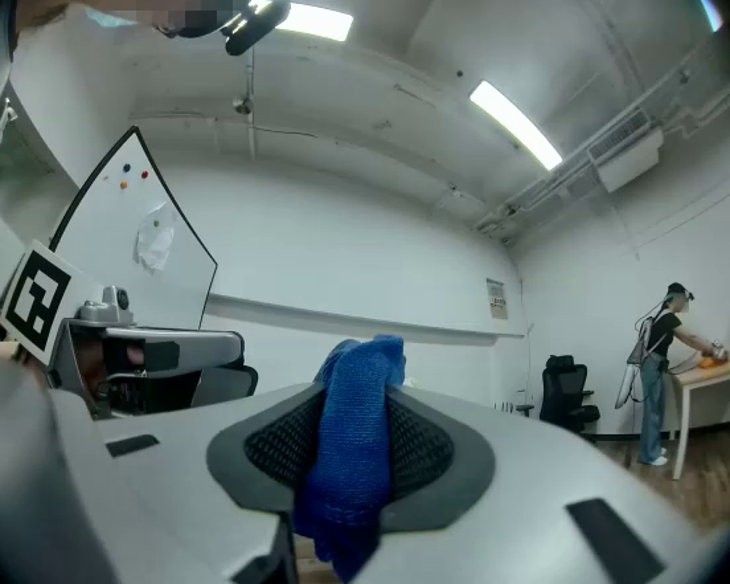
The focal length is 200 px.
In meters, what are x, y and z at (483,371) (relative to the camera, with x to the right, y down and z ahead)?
(1.413, 0.948, 2.106)

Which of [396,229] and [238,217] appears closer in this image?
[238,217]

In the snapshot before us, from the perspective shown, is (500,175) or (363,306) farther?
(500,175)

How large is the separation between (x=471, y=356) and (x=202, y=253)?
2687mm

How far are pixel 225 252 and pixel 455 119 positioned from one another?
2.395m

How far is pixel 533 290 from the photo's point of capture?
7.889 feet

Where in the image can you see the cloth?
[353,448]

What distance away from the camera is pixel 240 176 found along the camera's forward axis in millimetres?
1579

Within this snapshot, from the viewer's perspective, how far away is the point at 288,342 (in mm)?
1538

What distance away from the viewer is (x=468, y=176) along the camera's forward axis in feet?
6.690

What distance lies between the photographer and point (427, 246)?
214.2cm

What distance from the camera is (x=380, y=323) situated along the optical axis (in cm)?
186.3

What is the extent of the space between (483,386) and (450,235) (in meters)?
1.874

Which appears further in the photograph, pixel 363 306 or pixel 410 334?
pixel 410 334

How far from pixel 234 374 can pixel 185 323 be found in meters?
0.425

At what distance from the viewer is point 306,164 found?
6.157ft

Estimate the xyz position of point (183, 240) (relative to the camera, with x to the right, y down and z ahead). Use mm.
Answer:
(-922, -259, 776)

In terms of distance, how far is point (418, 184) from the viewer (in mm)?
2082
